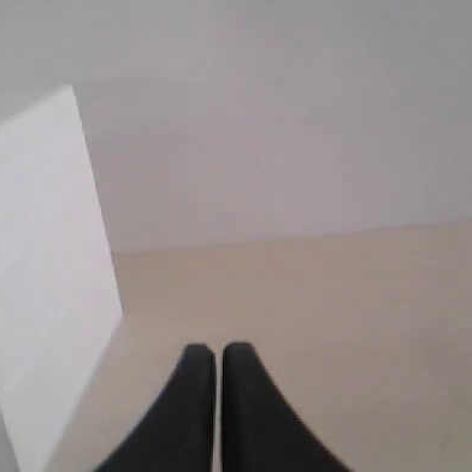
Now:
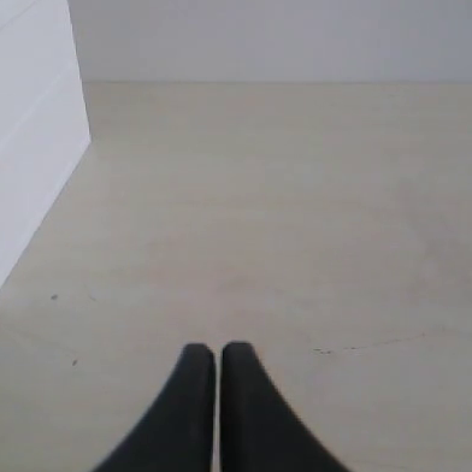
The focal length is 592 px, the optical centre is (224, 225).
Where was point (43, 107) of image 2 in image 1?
[79, 293]
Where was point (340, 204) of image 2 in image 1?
[360, 357]
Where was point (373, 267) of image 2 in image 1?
[398, 425]
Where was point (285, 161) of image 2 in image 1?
[305, 317]
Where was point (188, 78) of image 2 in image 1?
[209, 240]
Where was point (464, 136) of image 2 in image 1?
out of view
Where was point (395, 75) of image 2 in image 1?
[401, 219]
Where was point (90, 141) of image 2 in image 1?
[122, 315]
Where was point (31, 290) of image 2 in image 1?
out of view
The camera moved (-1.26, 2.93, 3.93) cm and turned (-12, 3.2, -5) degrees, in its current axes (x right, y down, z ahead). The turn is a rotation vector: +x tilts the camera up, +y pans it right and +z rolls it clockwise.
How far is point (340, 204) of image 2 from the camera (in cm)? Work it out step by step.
Same point in image 1: (360, 357)
Lens distortion: small
With the camera's turn undone = (360, 357) rotated by (12, -3.2, 5) degrees = (316, 240)
Parallax in y = 240 - 204 = 36 px
Pixels from centre = 240 - 225 = 15 px
Depth = (focal length * move down - pixels from centre * move ahead) / parallax = (592 * 2.93 - 15 * 3.93) / 36 = (1734.56 - 58.95) / 36 = 1675.61 / 36 = 46.5 cm
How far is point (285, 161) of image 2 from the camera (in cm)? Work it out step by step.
Same point in image 1: (305, 317)
Lens distortion: small
With the camera's turn undone = (305, 317) rotated by (12, -3.2, 5) degrees = (268, 197)
Parallax in y = 197 - 161 = 36 px
Pixels from centre = 197 - 225 = -28 px
Depth = (focal length * move down - pixels from centre * move ahead) / parallax = (592 * 2.93 - (-28) * 3.93) / 36 = (1734.56 - (-110.04)) / 36 = 1844.6 / 36 = 51.2 cm
